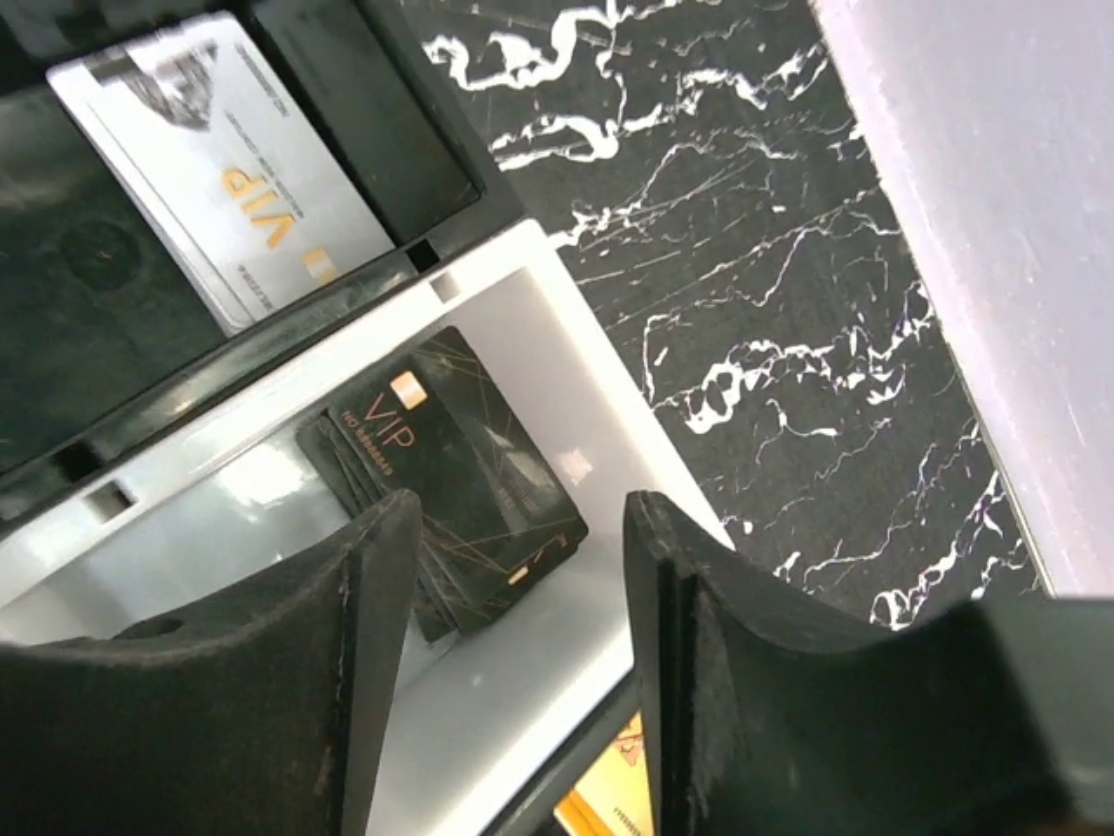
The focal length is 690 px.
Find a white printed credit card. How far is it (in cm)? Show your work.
Position in the image: (183, 108)
Edge pixels: (145, 213), (297, 105)
Size in pixels = √((297 - 145)² + (213 - 105)²) = 186 px
Actual size ≈ 5.9 cm
Distance from the camera = focal length · actual size / size in pixels = 690 · 5.9 / 186 = 21.9 cm
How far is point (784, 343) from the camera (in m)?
0.345
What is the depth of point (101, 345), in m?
0.204
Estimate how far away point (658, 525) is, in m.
0.118
